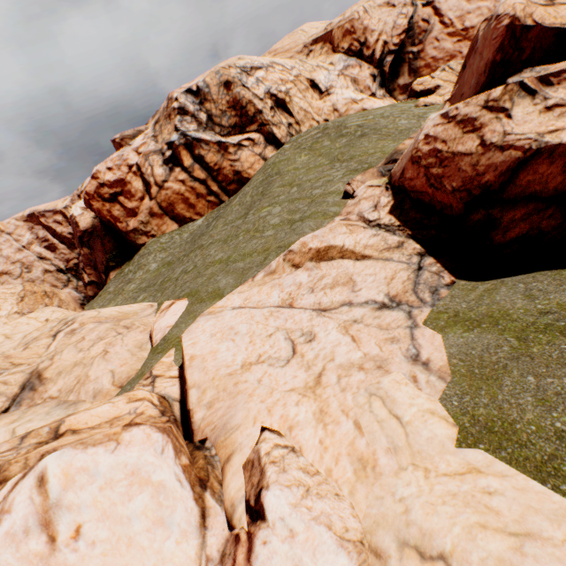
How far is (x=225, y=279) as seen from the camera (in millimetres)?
14328

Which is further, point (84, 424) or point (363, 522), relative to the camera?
point (84, 424)

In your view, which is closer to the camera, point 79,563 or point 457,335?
point 79,563

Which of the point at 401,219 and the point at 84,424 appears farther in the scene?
the point at 401,219

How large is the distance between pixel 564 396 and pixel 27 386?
56.6 ft

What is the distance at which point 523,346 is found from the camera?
6027 millimetres

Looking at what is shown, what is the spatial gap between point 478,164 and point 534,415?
22.2 feet

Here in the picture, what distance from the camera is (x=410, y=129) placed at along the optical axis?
23.2 metres

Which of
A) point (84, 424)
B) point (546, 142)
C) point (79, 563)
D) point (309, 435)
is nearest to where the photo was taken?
point (79, 563)

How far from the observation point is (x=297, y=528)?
13.3 ft

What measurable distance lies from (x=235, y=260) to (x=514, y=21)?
13.7m

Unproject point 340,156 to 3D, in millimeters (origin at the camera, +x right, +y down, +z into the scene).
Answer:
(4647, -10110, 22703)

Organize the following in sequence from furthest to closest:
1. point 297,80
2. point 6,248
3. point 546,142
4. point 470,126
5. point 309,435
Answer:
point 6,248, point 297,80, point 470,126, point 546,142, point 309,435

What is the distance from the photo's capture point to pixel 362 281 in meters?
9.35

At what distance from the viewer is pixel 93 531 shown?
13.5 ft

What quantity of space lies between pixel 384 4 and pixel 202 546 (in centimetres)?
6085

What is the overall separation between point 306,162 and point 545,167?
20.5 metres

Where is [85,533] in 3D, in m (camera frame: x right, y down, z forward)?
(-2.85, 3.61, 4.07)

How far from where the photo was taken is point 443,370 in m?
6.50

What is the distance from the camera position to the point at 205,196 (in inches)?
1332

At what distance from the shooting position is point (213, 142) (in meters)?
32.1

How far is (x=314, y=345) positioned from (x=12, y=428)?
9.69 metres

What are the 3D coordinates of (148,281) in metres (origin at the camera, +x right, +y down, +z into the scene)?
(-12.58, -0.12, 26.41)
